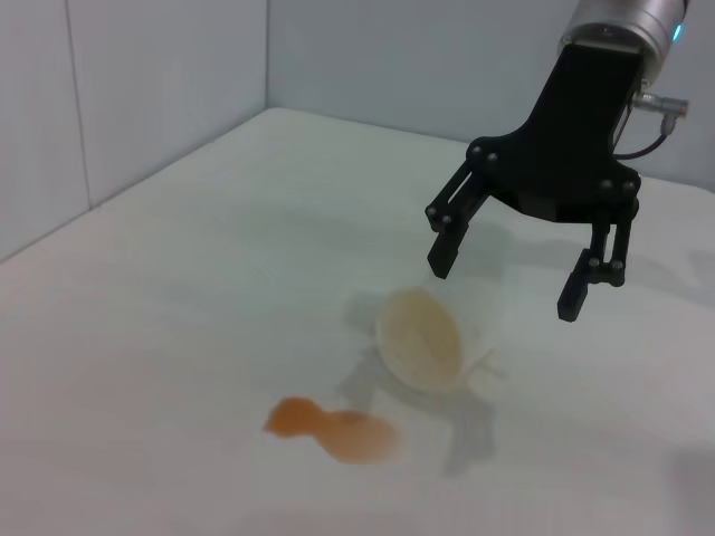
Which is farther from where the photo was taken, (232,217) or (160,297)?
(232,217)

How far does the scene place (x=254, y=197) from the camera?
2.314 feet

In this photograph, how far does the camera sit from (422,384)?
47.0cm

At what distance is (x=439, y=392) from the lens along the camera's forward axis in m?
0.465

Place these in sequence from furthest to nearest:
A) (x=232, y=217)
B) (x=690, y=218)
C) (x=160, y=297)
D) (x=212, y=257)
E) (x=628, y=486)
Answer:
(x=690, y=218) → (x=232, y=217) → (x=212, y=257) → (x=160, y=297) → (x=628, y=486)

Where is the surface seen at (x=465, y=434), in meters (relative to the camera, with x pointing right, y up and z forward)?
(0.073, -0.104, 0.432)

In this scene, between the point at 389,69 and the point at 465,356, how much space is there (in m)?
0.507

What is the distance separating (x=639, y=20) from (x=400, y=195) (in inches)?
14.91

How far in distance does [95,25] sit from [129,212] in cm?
16.7

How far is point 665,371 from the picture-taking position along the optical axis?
513 mm

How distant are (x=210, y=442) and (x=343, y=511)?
9.1 centimetres

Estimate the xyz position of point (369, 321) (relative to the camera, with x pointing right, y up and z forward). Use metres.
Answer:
(0.015, -0.039, 0.530)

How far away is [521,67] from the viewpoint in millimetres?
841

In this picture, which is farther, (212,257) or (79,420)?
(212,257)

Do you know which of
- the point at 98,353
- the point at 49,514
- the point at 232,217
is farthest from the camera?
the point at 232,217

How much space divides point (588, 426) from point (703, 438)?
76 mm

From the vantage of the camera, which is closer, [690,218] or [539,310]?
[539,310]

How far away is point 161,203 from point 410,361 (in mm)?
320

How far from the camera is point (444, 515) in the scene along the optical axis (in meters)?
0.376

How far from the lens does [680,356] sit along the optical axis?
0.531 meters

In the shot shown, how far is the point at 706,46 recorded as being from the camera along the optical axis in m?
0.772

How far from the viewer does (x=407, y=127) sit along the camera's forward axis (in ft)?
3.036

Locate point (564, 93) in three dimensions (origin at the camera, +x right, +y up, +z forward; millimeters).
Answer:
(122, 101, 391)
